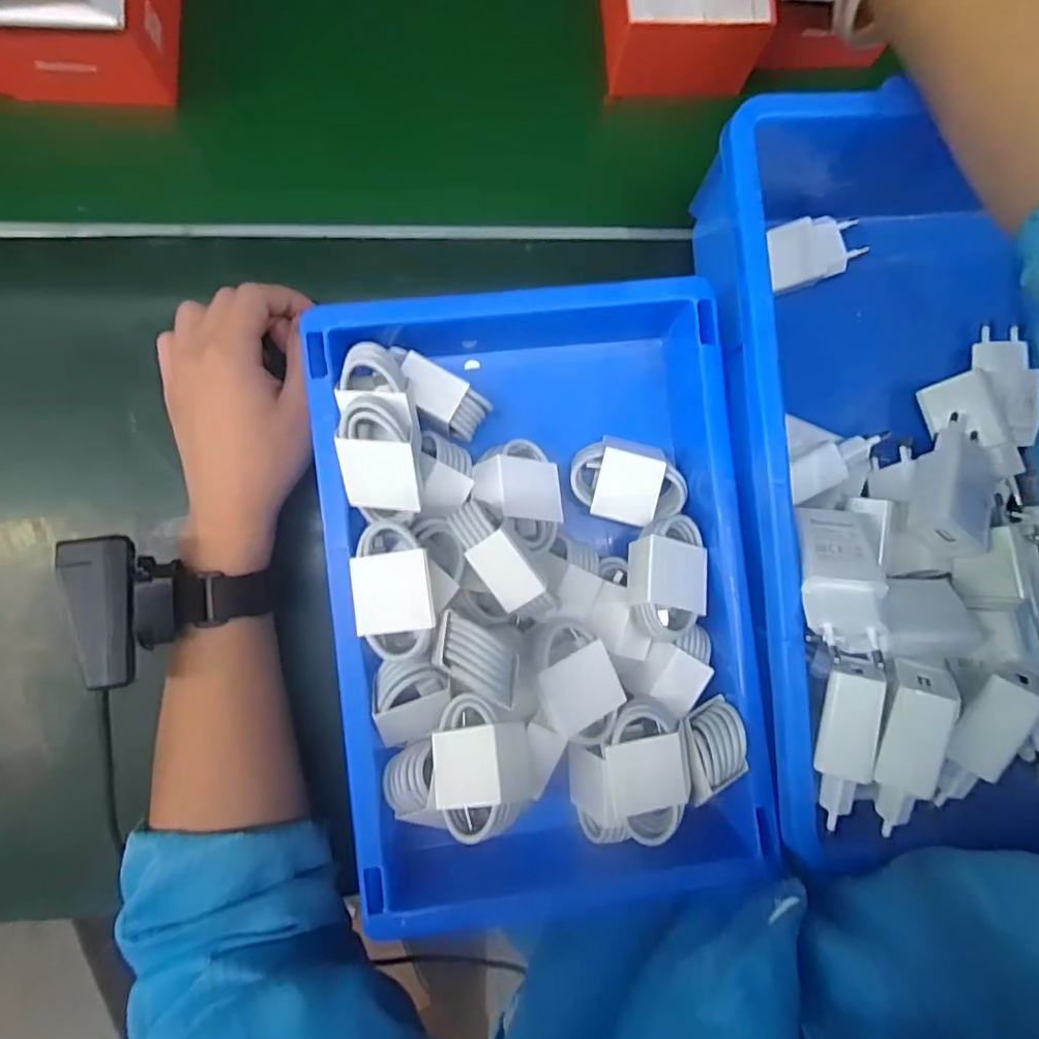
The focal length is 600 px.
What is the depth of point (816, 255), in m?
0.355
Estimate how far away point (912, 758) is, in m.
0.260
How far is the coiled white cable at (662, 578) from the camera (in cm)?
32.0
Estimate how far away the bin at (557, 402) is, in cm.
31.7
